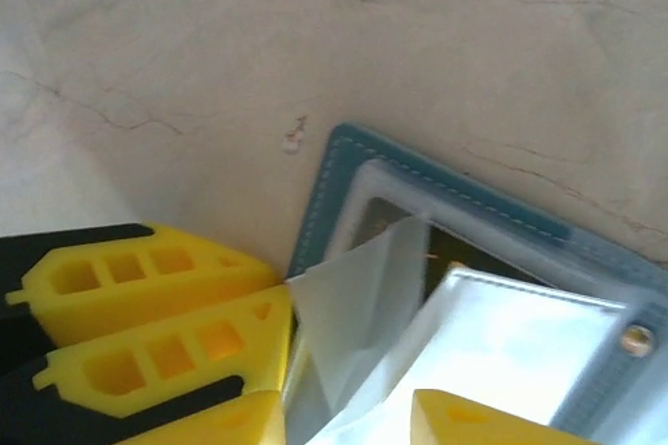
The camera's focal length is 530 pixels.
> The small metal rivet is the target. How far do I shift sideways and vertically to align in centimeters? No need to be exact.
For a straight-on approach to the small metal rivet, shift the end effector 6 centimeters to the right and 1 centimeter up.
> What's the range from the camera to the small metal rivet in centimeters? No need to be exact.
The small metal rivet has a depth from the camera of 10 centimeters.
